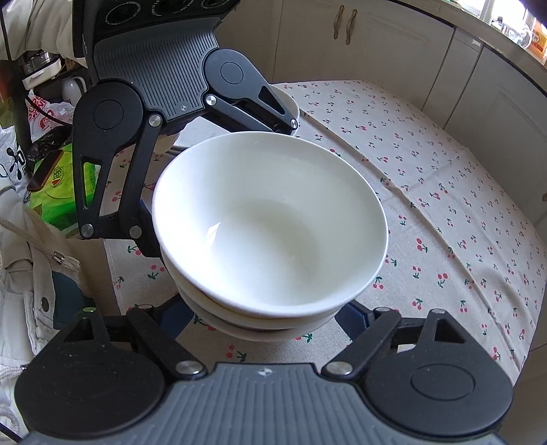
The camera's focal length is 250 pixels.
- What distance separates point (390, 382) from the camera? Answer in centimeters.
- Point (390, 382) sits 4.7 cm from the camera.
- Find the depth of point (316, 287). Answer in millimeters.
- Relative to the camera, point (316, 287) sits at a depth of 126 mm.
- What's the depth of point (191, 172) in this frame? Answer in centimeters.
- From the lens, point (191, 172) is about 12.3 cm away.
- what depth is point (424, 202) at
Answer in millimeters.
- The depth of point (424, 202) is 269 mm.
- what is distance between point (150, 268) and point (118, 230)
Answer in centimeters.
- The actual distance between point (150, 268) and point (118, 230) is close to 7.2 cm.
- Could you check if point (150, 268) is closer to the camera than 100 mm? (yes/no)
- no
